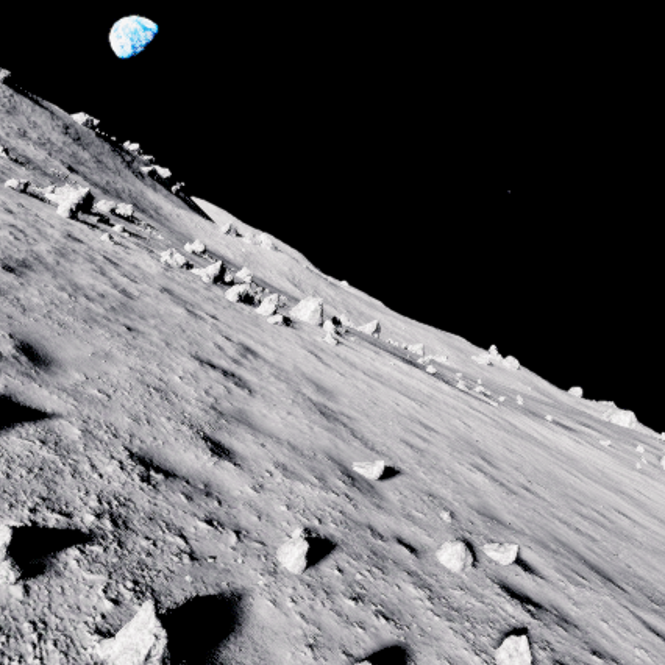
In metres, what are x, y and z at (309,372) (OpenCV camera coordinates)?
(-0.47, 0.87, 11.86)

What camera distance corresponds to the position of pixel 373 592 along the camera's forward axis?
4.48 meters

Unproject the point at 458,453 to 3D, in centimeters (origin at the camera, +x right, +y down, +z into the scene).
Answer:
(272, 253, 1076)

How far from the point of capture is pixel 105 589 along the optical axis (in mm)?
3241

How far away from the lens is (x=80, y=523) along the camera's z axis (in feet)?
12.1

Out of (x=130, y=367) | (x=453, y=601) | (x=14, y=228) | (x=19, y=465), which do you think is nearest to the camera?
(x=19, y=465)

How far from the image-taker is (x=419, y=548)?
5675 mm

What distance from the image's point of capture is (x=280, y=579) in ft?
13.4

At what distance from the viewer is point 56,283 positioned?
9.53 metres

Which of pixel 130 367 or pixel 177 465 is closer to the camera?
pixel 177 465

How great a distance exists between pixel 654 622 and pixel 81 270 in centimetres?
1220

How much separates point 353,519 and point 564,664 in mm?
2329

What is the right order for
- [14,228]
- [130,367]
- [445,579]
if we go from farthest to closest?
1. [14,228]
2. [130,367]
3. [445,579]

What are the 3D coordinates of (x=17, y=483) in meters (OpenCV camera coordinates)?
(-2.16, 1.02, 3.80)

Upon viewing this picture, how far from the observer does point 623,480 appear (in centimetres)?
1632

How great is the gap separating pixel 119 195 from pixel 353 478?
71.4 metres

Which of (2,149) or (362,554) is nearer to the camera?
(362,554)

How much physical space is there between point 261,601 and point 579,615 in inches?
167

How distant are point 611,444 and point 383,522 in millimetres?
20227

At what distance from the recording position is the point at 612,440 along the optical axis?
22.7 metres

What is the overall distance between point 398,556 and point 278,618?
197cm

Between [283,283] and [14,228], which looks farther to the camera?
[283,283]

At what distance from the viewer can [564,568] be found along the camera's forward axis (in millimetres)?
7108
